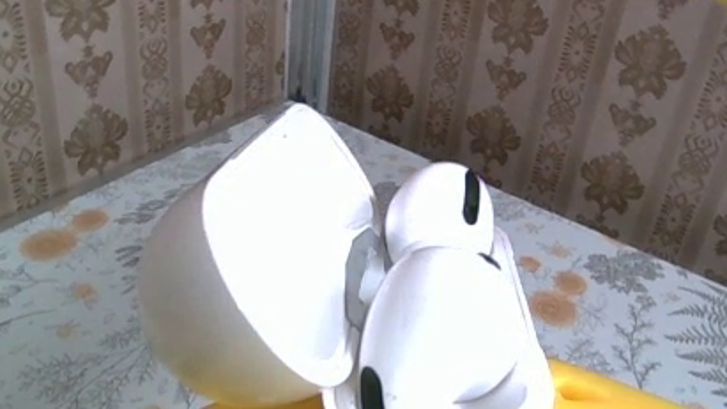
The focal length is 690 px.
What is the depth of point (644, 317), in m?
0.572
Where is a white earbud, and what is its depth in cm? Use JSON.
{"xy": [441, 209], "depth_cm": 7.4}
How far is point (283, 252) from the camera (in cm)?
6.2
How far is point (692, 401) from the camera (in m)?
0.498
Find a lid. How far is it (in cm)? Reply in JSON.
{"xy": [244, 316], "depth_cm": 5.1}
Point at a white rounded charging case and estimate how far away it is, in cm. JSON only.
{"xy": [260, 264], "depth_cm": 5.8}
